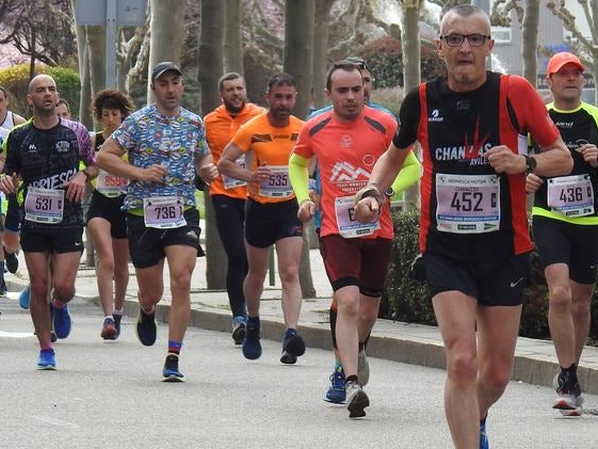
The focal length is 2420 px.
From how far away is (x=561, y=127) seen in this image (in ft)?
41.9

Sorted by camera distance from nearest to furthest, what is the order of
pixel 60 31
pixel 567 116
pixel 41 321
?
1. pixel 567 116
2. pixel 41 321
3. pixel 60 31

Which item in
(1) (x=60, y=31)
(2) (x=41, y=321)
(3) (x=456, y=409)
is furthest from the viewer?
(1) (x=60, y=31)

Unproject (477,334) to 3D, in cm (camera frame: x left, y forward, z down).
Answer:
(-70, 944, 43)

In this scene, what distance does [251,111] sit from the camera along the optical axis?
17594 millimetres

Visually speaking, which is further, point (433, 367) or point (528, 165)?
point (433, 367)

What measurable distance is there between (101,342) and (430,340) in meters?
2.73

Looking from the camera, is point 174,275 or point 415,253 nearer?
point 174,275

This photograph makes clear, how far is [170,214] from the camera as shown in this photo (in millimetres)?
14921

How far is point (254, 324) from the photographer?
1592 centimetres

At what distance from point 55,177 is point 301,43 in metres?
5.93

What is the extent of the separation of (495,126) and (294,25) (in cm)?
1244

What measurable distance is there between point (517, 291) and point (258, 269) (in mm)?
7356

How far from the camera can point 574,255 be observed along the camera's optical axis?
12.7 meters

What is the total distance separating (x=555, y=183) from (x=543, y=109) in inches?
154

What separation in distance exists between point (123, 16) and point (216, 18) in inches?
56.0

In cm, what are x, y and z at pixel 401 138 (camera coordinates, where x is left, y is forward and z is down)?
(-38, 901, -32)

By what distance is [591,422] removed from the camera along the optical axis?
12.3 metres

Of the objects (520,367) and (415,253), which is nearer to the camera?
(520,367)

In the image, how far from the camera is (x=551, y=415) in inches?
500

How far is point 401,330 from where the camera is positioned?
17.5 metres

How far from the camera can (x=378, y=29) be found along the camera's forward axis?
73348 millimetres

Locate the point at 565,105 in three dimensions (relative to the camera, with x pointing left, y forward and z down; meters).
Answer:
(-1.41, 12.82, -0.63)
